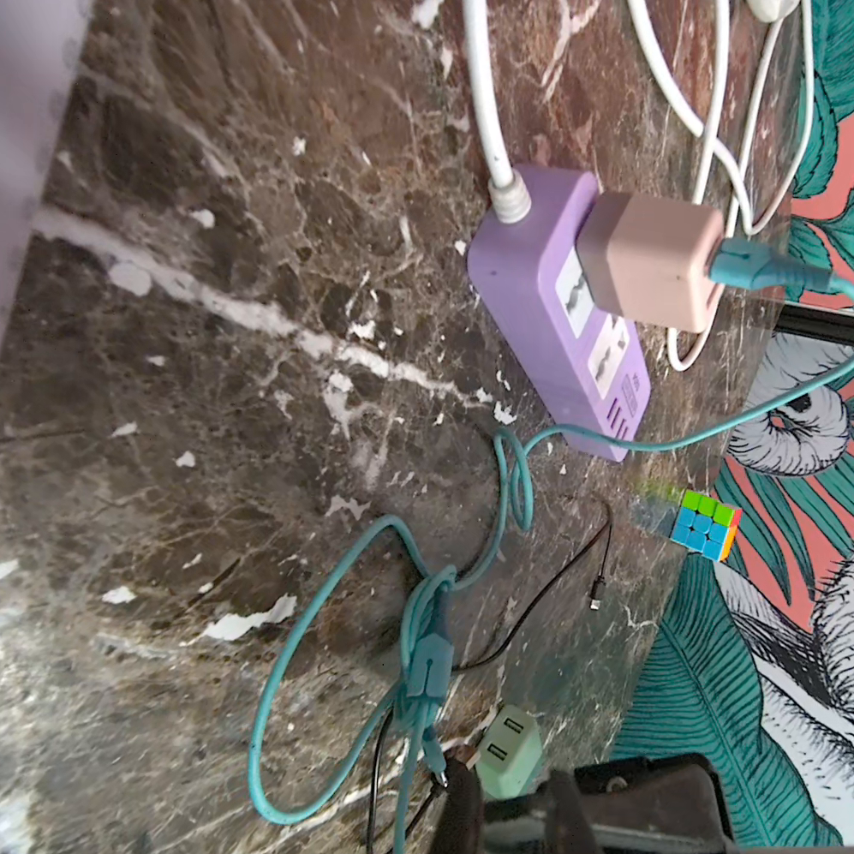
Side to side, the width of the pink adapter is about 2 in.
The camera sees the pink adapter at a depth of 8 in.
